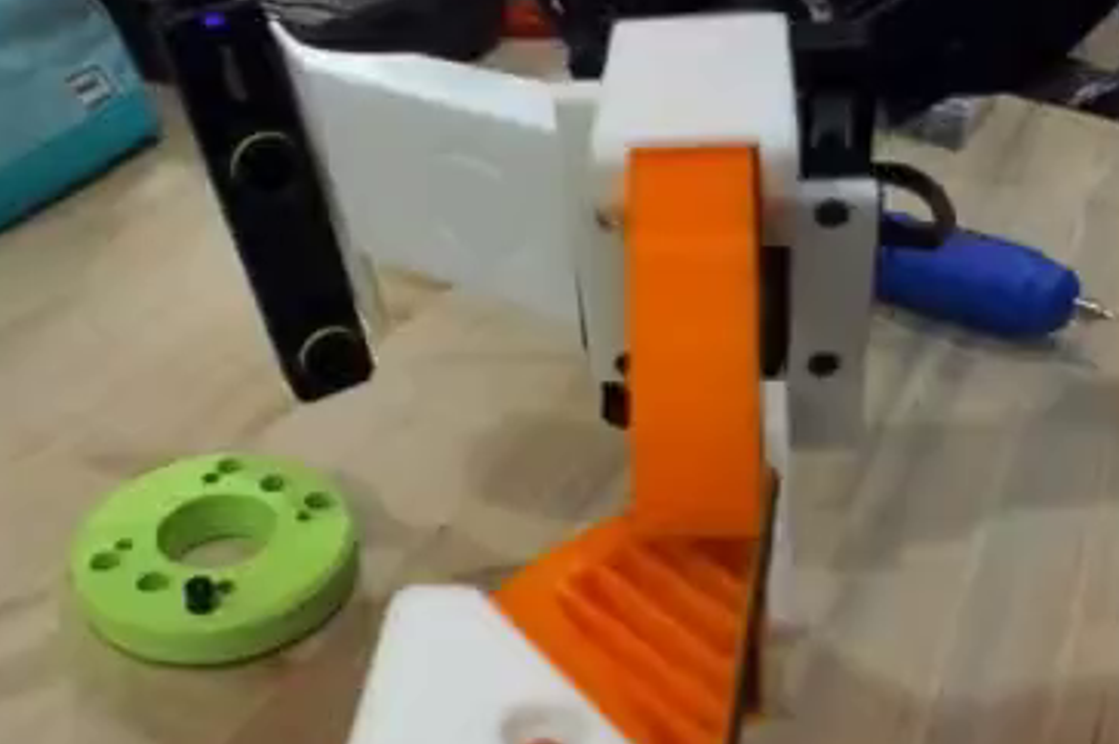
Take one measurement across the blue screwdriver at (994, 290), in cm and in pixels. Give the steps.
Actual span ≈ 4.7 cm
Edges: (982, 333), (1009, 242)
Apparent span = √((1009 - 982)² + (333 - 242)²) = 95 px
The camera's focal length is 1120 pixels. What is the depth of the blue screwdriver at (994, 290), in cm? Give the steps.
Depth = focal length · actual span / apparent span = 1120 · 4.7 / 95 = 55.4 cm
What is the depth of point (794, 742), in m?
0.358
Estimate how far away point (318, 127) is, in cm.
28.9
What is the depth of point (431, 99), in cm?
26.7
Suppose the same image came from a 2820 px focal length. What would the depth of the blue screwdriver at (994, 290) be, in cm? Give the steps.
Depth = focal length · actual span / apparent span = 2820 · 4.7 / 95 = 139.5 cm
